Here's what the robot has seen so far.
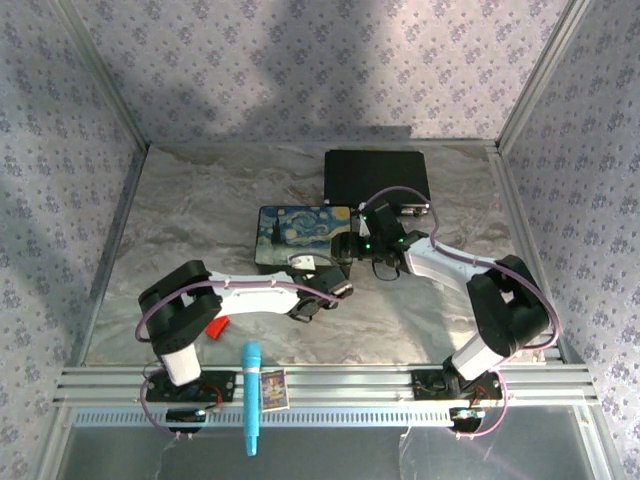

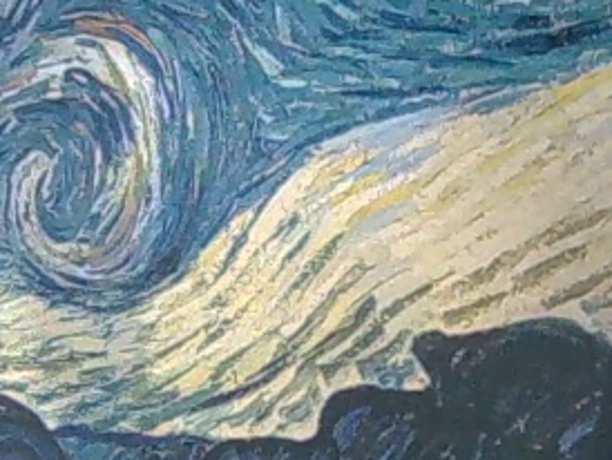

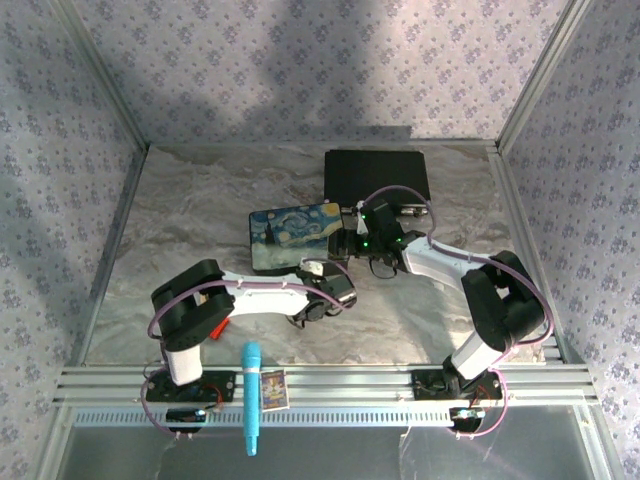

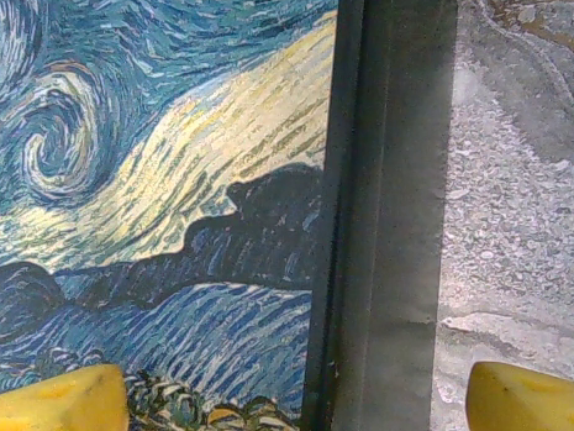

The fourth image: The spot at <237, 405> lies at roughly 3 in from the camera.
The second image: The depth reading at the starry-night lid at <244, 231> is 4 in.
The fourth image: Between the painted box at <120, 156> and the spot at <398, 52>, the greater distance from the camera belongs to the spot at <398, 52>.
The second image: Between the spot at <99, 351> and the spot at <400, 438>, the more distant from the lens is the spot at <99, 351>.
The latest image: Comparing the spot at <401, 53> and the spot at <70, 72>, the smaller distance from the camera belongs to the spot at <70, 72>.
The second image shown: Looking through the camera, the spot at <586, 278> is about 3 in away.
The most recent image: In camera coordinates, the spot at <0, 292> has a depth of 5 in.
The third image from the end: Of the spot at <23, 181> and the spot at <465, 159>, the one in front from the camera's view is the spot at <465, 159>.
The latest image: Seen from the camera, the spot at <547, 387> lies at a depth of 3 in.
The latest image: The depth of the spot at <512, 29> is 6 in.
